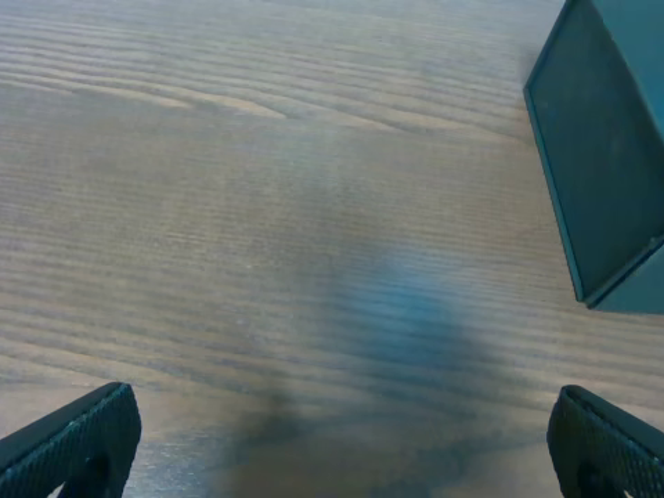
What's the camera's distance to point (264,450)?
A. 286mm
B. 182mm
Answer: B.
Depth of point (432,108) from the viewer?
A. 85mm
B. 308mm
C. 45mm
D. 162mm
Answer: B.
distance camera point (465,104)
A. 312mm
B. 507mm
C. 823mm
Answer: A.
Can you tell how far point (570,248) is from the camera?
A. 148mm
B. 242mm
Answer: B.
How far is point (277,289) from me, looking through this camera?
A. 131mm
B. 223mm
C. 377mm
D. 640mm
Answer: B.
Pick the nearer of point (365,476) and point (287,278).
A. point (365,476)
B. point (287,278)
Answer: A.
